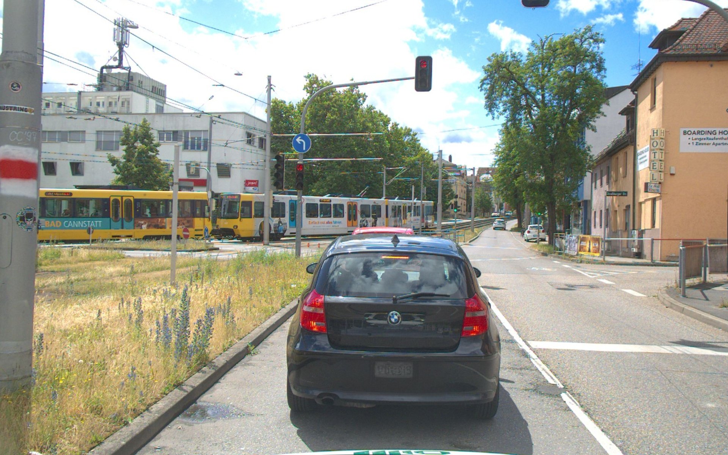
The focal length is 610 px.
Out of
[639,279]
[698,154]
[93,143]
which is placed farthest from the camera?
[93,143]

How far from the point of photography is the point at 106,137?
72.4 m

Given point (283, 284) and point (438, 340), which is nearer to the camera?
point (438, 340)

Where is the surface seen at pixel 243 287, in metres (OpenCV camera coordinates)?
(-2.47, 1.19, 11.94)

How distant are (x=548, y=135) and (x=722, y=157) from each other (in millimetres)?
11353

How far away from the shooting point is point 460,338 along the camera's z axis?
4366mm

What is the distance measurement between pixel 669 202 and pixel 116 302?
2385 centimetres

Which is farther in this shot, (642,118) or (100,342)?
(642,118)

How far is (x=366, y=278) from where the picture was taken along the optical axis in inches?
198

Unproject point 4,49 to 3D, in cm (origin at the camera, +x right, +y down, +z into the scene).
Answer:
(-281, -127, 471)

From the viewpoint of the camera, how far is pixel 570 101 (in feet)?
121

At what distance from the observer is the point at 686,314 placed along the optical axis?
36.0 feet

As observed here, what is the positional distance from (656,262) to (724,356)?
1920 cm

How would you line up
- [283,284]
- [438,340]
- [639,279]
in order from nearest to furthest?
1. [438,340]
2. [283,284]
3. [639,279]

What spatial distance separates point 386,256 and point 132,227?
38453mm

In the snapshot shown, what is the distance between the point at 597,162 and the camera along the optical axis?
42.0 m

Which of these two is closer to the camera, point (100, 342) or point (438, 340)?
point (438, 340)

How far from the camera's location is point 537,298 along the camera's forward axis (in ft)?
43.8

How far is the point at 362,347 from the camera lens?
4.39 metres

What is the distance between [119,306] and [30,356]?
5407 mm

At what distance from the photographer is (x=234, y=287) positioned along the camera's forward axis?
11901mm

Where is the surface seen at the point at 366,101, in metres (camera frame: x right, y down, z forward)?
(-0.52, -15.03, 79.13)

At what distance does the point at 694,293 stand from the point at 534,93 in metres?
30.2
